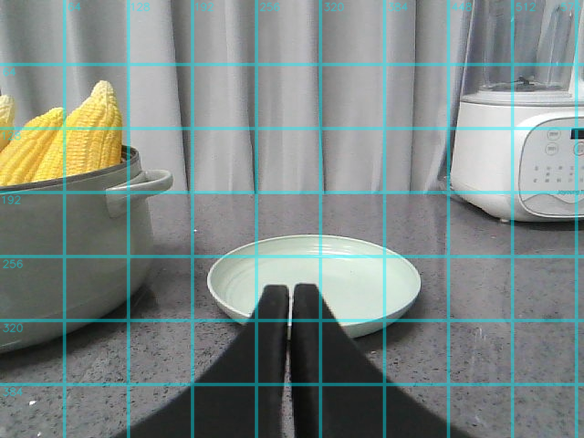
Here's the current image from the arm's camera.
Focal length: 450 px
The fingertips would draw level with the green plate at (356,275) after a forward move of 30.4 centimetres.
